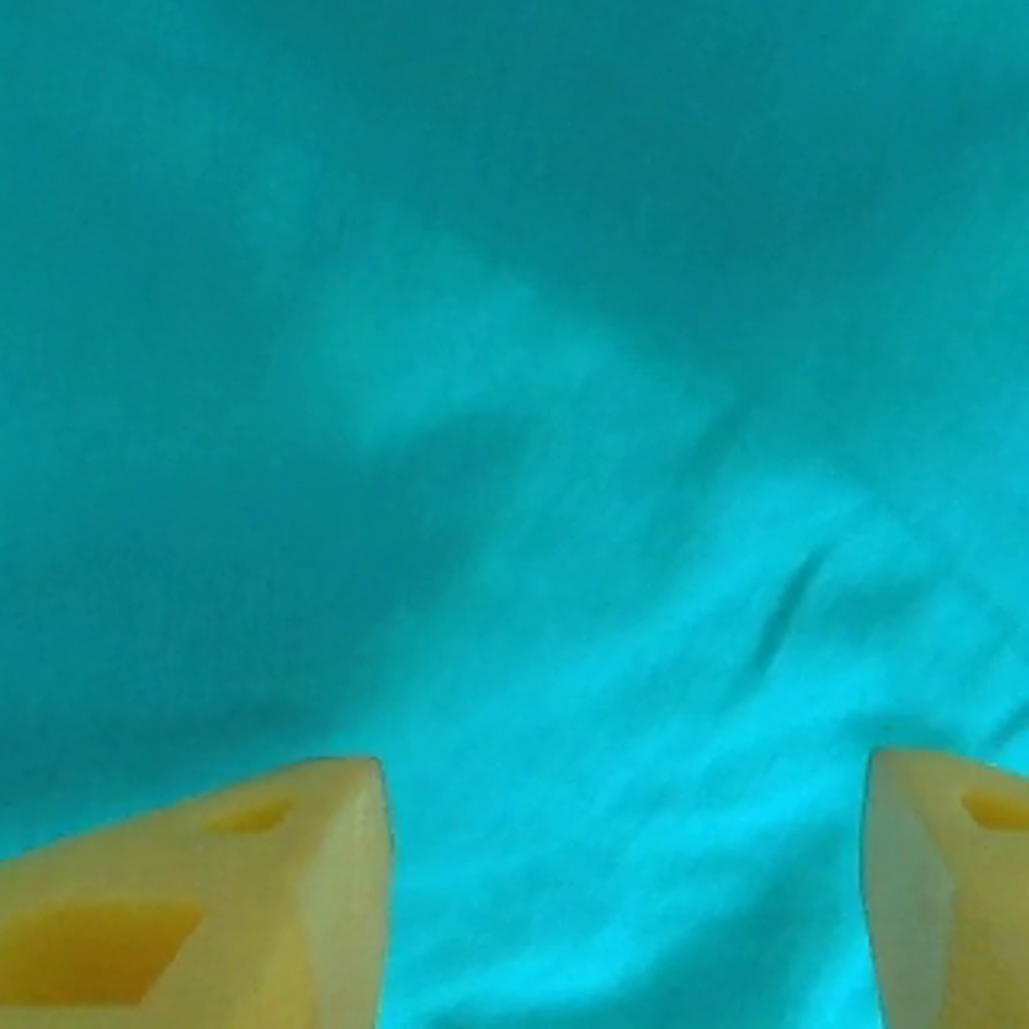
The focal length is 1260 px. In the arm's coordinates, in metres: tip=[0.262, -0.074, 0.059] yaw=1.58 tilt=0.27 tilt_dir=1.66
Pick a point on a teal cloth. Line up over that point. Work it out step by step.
Teal cloth: at (610, 203)
Spot straight below the gripper: (536, 591)
Offset right in the image ≈ 0.008 m
Offset up in the image ≈ 0.037 m
Image right, in the arm's axes = (cos(yaw), sin(yaw)) = (cos(1.58), sin(1.58)) = (-0.009, 1.000)
Image up, in the arm's axes = (-sin(yaw), cos(yaw)) = (-1.000, -0.009)
Move = offset right · image right + offset up · image up = 0.008 · (-0.009, 1.000) + 0.037 · (-1.000, -0.009) = (-0.037, 0.008) m
Target = tip + move = (0.262, -0.074) + (-0.037, 0.008) = (0.225, -0.066) m
Length of the move = √((-0.037)² + 0.008²) = 0.038 m
Lined up before the move (within 0.02 m)? 0.038 ≥ 0.02, so no
